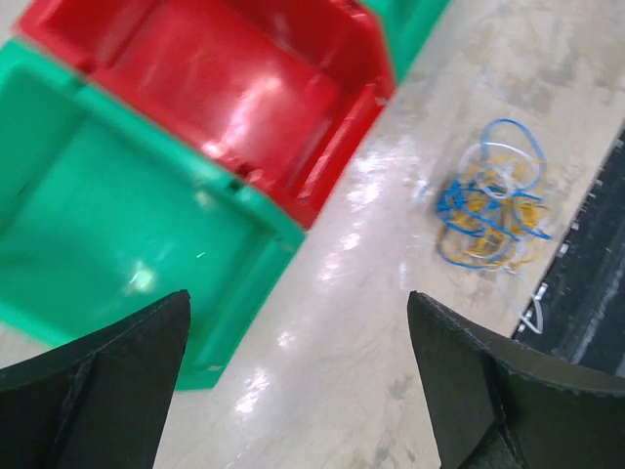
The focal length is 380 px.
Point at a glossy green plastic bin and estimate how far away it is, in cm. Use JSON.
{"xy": [118, 219], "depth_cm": 25.7}
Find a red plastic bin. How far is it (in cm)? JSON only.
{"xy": [274, 87], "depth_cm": 27.6}
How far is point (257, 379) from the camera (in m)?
0.283
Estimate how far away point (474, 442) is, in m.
0.087
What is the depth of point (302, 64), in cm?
27.9
